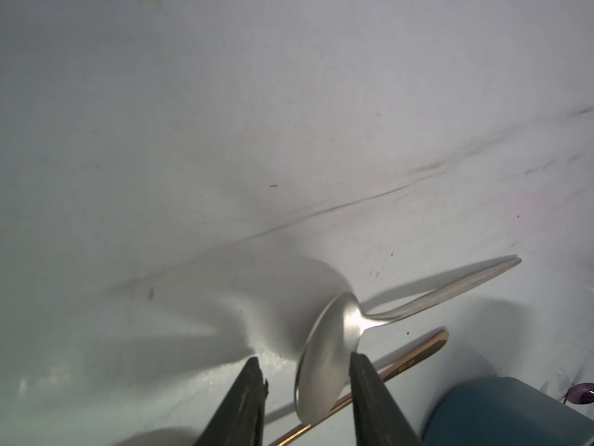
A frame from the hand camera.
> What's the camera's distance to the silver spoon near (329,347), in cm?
12 cm
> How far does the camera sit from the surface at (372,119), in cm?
11 cm
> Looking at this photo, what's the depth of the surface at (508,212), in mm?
177 mm
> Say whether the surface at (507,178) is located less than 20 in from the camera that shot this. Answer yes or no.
Yes
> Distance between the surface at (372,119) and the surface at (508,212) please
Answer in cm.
14 cm
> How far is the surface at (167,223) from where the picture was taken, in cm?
8 cm
